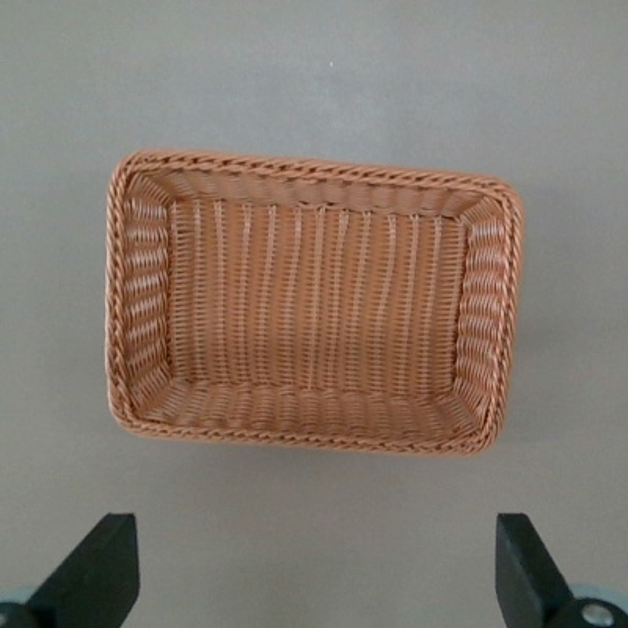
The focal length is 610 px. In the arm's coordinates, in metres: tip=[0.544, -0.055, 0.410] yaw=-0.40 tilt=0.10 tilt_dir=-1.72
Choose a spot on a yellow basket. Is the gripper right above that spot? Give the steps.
Yellow basket: at (300, 302)
Spot straight below the gripper: (335, 285)
Gap right in the picture ≈ -0.033 m
Gap up in the picture ≈ -0.015 m
Picture right, in the arm's axes = (cos(yaw), sin(yaw)) = (cos(-0.40), sin(-0.40)) = (0.921, -0.389)
Picture up, in the arm's axes = (-sin(yaw), cos(yaw)) = (0.389, 0.921)
Move = gap right · picture right + gap up · picture up = -0.033 · (0.921, -0.389) + (-0.015) · (0.389, 0.921) = (-0.036, -0.001) m
Goal = tip + move = (0.544, -0.055) + (-0.036, -0.001) = (0.508, -0.056) m
Distance to move = √((-0.036)² + (-0.001)²) = 0.036 m
Lined up (within 0.02 m)? 0.036 ≥ 0.02, so no
